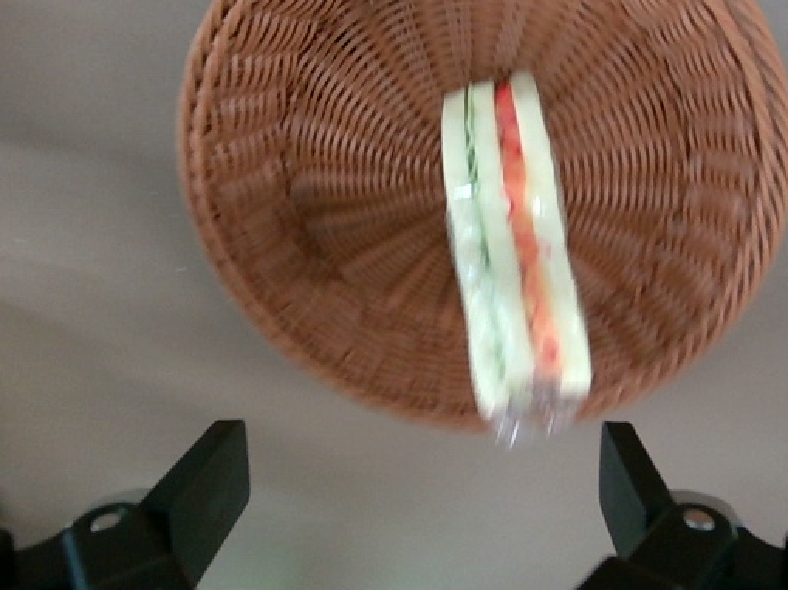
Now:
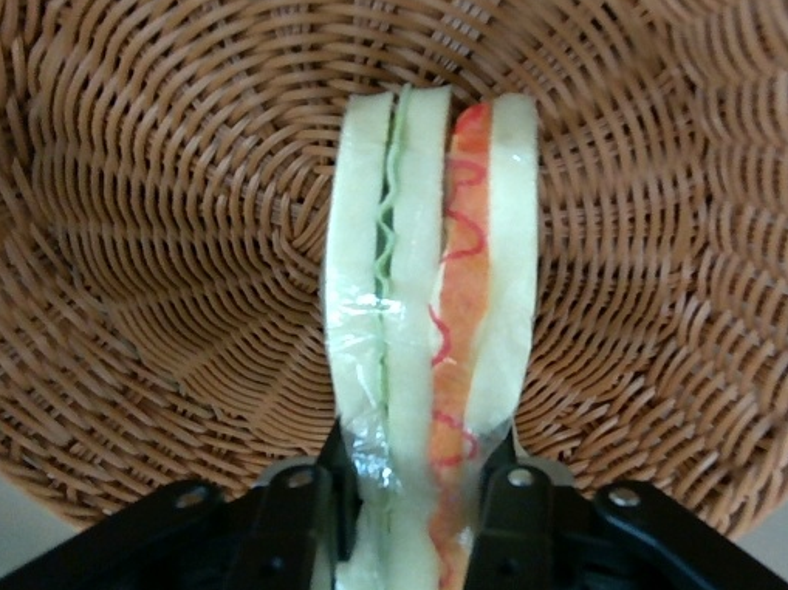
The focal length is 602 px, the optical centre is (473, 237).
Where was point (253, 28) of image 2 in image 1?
[398, 76]
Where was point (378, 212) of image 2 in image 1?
[499, 137]
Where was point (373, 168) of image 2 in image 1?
[490, 117]
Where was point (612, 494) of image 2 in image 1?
on the gripper
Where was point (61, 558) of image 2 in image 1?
on the gripper
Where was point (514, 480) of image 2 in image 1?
on the gripper
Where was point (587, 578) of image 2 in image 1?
on the gripper
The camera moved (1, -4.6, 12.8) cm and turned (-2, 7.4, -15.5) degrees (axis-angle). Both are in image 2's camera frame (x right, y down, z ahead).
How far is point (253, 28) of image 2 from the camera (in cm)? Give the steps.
Match in image 1: (398, 76)
Lens distortion: small
Corrected for the turn = (398, 76) rotated by (2, -7.4, 15.5) degrees = (368, 25)
Disparity in x = 368 − 253 = 115 px
Pixels from centre = 368 − 473 = -105 px
Depth = (focal length × move right − pixels from centre × move ahead) ÷ disparity = (602 × 1 − (-105) × 12.8) ÷ 115 = (602 − (-1344)) ÷ 115 = 1946 ÷ 115 = 16.9 cm
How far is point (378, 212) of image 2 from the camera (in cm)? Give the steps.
Match in image 1: (499, 137)
Lens distortion: small
Corrected for the turn = (499, 137) rotated by (2, -7.4, 15.5) degrees = (451, 116)
Disparity in y = 116 − 212 = -96 px
Pixels from centre = 116 − 237 = -121 px
Depth = (focal length × move down − pixels from centre × move ahead) ÷ disparity = (602 × (-4.6) − (-121) × 12.8) ÷ (-96) = (-2769.2 − (-1548.8)) ÷ (-96) = -1220.4 ÷ (-96) = 12.7 cm
